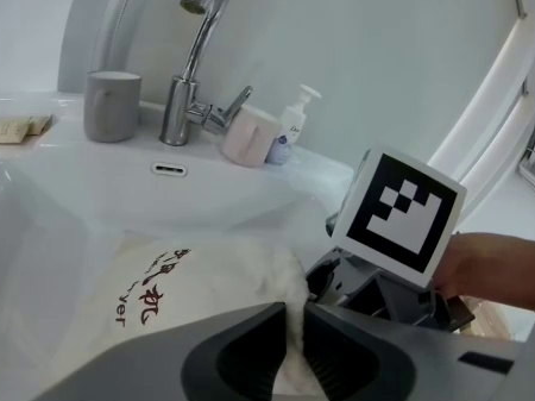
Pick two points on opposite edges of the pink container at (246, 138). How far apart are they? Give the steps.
True size ≈ 9.5 cm
Opposite edges: (236, 163), (263, 112)
Size in the image = √((263 − 236)² + (163 − 112)²) = 58 px
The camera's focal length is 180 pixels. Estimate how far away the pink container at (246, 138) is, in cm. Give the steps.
Depth = focal length × true size ÷ size in the image = 180 × 9.5 ÷ 58 = 29.5 cm
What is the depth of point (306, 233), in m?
0.392
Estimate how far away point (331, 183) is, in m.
0.521
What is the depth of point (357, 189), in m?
0.091
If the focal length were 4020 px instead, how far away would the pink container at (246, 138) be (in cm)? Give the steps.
Depth = focal length × true size ÷ size in the image = 4020 × 9.5 ÷ 58 = 658.4 cm
